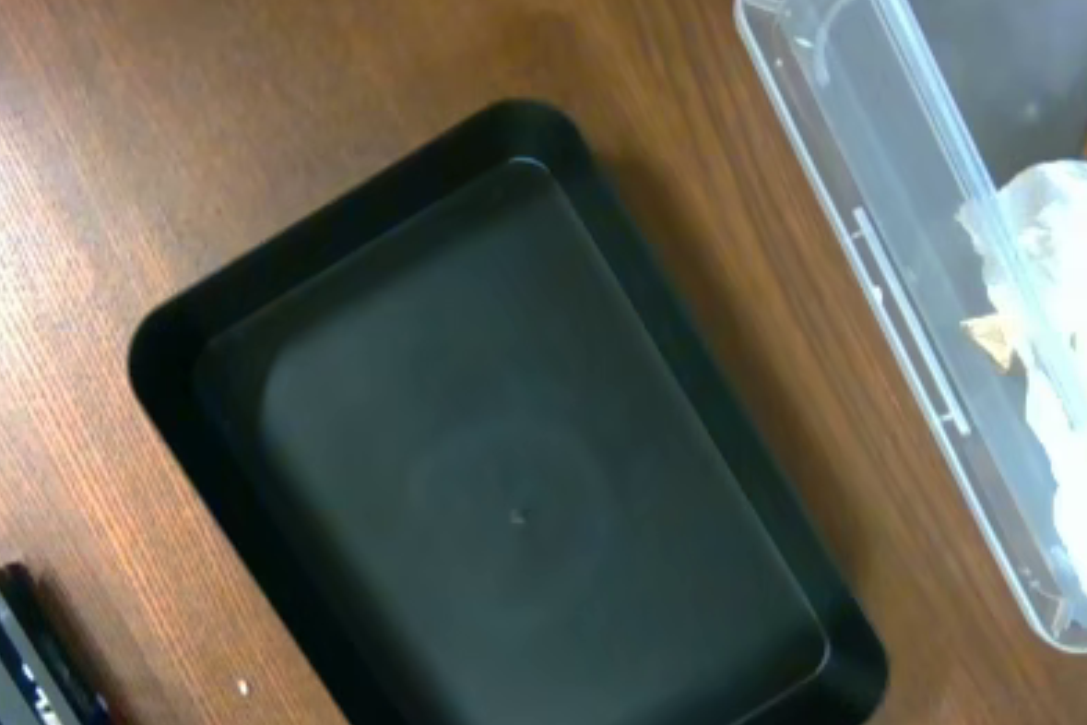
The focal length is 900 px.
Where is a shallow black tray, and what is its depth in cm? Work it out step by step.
Pixel: (438, 397)
Opposite edges: (302, 645), (723, 384)
Size in the image = √((723 - 302)² + (645 - 384)²) = 495 px
Physical size ≈ 19.6 cm
Distance from the camera = focal length · physical size / size in the image = 900 · 19.6 / 495 = 35.6 cm
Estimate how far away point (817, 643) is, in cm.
38.1
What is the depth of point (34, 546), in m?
0.359
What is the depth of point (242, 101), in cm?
35.4
